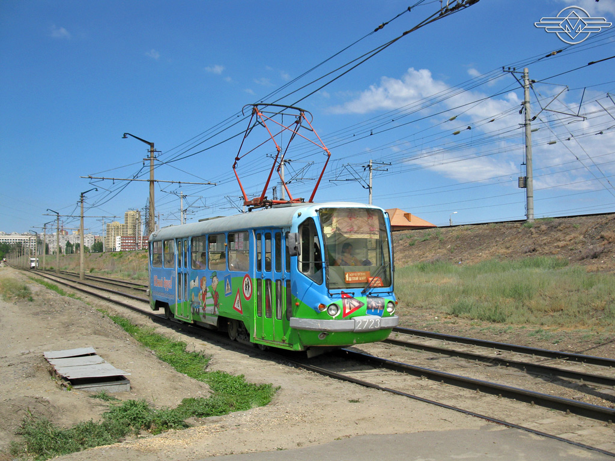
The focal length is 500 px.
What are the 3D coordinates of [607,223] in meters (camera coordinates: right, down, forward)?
(14.35, -0.33, 23.78)

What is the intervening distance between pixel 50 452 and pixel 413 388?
5.16 meters

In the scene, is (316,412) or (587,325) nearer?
(316,412)

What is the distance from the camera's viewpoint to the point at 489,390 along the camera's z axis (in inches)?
293

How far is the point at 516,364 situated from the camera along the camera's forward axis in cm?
911

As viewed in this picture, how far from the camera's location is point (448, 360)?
10.1m

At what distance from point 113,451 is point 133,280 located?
130ft

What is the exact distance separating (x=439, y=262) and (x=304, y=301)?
20.7m

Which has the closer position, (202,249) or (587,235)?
(202,249)

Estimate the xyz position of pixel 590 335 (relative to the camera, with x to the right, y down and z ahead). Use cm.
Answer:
(641, 239, 1125)

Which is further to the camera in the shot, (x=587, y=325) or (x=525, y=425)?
(x=587, y=325)

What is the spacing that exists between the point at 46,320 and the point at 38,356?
6.76 meters

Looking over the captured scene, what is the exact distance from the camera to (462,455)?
4.93 meters

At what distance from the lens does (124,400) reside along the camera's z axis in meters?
6.99

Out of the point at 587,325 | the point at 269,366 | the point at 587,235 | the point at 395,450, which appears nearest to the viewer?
the point at 395,450

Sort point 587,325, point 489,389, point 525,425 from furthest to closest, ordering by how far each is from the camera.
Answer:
1. point 587,325
2. point 489,389
3. point 525,425

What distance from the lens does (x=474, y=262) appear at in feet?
90.1

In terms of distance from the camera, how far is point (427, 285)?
66.8 feet

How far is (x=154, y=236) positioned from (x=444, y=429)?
43.6 feet

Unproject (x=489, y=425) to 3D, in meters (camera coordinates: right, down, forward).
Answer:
(2.17, 2.33, 5.91)

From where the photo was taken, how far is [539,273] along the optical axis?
18.2 metres

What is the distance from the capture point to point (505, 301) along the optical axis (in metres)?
15.4

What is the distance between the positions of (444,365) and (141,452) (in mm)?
6385
